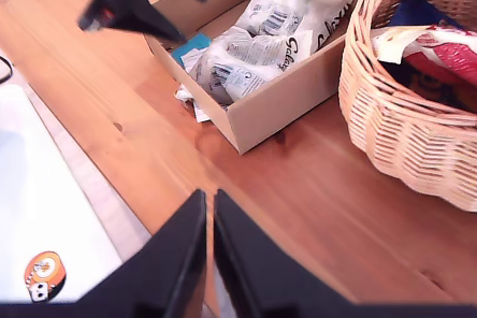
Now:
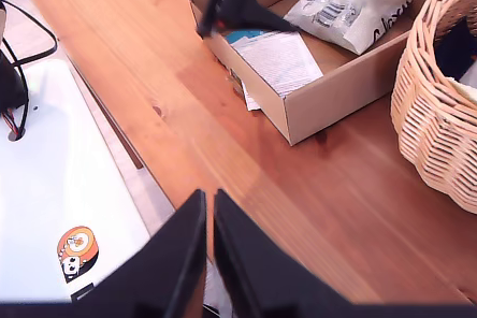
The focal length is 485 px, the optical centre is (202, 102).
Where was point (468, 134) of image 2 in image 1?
[409, 119]
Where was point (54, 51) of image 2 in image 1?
[10, 76]
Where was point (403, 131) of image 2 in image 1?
[351, 122]
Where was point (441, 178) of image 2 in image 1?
[390, 164]
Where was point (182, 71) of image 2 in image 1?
[140, 85]
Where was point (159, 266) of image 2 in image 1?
on the gripper
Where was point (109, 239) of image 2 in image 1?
[76, 263]
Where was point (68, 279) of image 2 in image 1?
hidden
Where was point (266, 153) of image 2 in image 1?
[227, 157]
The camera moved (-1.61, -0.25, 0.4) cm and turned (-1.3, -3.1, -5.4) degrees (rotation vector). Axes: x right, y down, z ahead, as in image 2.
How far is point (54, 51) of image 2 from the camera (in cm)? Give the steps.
In image 1: (10, 76)
Lens distortion: small
With the camera's turn undone = (10, 76) rotated by (1.3, 3.1, 5.4) degrees = (43, 49)
Parallax in x = 43 - 54 = -11 px
Pixels from centre = 43 - 202 = -159 px
Depth = (focal length * move right - pixels from centre * move ahead) / parallax = (485 * (-1.61) - (-159) * 0.4) / (-11) = (-780.85 - (-63.6)) / (-11) = -717.25 / (-11) = 65.2 cm
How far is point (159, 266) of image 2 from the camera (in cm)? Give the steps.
In image 1: it moves with the camera, so can't triangulate
Depth ~ 8.9 cm
